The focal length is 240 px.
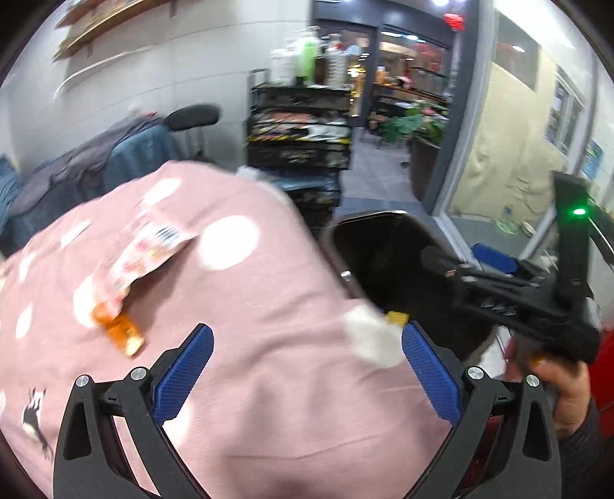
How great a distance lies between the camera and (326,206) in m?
0.807

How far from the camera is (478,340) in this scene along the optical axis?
0.936 ft

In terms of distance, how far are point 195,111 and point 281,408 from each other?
4.302 feet

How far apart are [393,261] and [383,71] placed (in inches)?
167.37

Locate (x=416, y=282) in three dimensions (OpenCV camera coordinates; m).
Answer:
(0.215, 0.049, 0.435)

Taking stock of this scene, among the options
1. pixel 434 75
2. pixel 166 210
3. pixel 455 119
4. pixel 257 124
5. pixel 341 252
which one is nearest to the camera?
pixel 166 210

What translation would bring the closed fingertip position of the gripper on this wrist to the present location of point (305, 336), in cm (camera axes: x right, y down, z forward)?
(-0.2, 2.2, 3.5)

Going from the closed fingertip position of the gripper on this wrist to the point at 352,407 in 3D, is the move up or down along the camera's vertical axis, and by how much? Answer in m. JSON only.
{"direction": "down", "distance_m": 0.067}

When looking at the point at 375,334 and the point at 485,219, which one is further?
the point at 485,219

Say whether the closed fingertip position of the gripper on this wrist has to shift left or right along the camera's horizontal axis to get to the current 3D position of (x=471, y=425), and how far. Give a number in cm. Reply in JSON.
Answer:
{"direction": "right", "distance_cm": 4.5}

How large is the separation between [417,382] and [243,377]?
0.491ft

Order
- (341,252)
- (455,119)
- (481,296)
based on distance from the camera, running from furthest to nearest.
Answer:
(455,119), (341,252), (481,296)

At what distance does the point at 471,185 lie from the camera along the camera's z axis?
135.4 cm

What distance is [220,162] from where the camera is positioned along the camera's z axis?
4.176ft

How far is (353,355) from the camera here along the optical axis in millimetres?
164

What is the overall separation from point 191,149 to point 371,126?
338.3 cm

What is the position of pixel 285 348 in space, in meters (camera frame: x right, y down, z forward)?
(-0.016, 0.064, 0.159)

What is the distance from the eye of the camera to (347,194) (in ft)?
6.356

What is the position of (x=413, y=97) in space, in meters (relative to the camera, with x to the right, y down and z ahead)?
(1.869, -2.842, 3.167)

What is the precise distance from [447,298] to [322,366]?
318 mm

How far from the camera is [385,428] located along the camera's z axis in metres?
0.126

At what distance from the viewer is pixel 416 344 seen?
92 millimetres

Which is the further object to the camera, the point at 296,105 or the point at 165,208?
the point at 296,105

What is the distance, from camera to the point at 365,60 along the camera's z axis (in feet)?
9.628

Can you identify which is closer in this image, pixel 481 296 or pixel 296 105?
pixel 481 296

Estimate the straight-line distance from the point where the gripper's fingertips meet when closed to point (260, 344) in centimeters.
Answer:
5.2

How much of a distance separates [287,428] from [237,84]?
53.99 inches
